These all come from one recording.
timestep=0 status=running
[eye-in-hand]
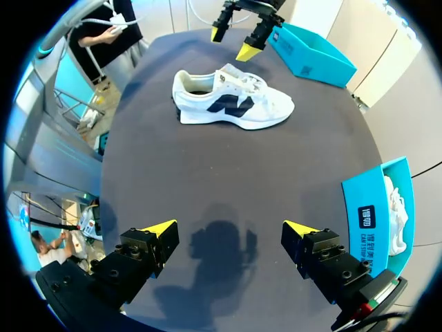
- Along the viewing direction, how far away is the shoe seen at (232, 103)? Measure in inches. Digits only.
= 10.7
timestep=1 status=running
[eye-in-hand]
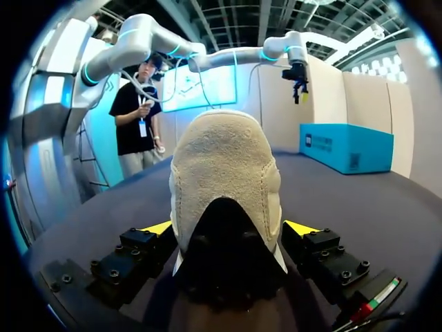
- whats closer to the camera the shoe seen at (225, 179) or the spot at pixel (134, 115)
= shoe seen at (225, 179)
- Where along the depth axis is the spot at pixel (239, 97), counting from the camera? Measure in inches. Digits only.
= 66.2
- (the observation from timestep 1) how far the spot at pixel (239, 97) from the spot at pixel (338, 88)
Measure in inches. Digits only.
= 57.1
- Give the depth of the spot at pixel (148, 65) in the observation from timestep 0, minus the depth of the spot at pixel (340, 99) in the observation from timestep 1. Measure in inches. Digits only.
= -39.3
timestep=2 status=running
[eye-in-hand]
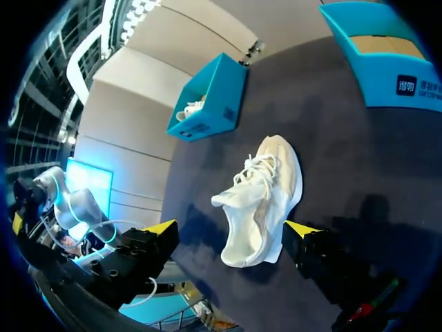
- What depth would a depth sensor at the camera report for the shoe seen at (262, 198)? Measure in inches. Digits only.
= 8.9
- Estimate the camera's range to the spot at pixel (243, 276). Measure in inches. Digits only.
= 12.5
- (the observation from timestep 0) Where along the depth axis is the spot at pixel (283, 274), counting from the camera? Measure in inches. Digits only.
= 9.5
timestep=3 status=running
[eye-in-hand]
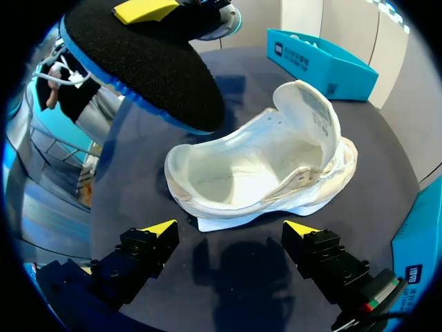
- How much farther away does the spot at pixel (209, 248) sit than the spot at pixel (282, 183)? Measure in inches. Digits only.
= 3.0
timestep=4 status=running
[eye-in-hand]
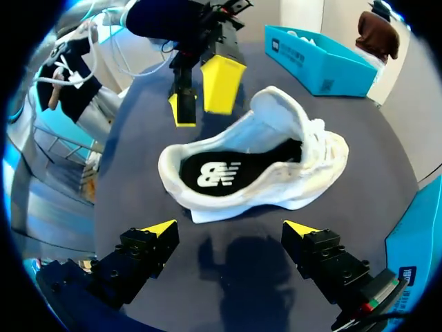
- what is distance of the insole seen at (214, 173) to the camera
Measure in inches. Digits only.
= 7.1
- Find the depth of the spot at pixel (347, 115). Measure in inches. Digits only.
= 11.1
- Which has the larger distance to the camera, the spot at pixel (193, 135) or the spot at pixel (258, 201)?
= spot at pixel (193, 135)
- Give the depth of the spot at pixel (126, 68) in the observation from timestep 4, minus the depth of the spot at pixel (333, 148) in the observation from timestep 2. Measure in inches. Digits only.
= 37.5
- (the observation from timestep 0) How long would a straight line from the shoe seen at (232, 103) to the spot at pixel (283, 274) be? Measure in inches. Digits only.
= 14.9
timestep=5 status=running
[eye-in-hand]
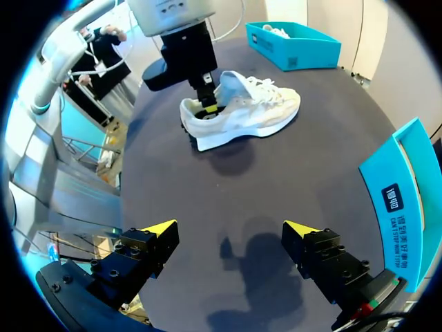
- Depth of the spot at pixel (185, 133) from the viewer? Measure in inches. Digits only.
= 15.0
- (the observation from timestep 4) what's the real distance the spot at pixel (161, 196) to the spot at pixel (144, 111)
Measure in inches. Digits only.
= 11.4
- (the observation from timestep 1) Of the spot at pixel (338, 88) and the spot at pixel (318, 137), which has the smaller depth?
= spot at pixel (318, 137)
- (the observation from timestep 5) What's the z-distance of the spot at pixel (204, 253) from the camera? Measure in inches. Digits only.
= 10.1
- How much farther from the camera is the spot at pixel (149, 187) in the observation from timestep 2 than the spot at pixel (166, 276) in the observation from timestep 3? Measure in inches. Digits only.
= 64.1
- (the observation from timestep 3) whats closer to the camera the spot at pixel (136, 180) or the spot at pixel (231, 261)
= spot at pixel (231, 261)
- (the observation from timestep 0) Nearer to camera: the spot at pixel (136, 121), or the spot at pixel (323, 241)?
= spot at pixel (323, 241)
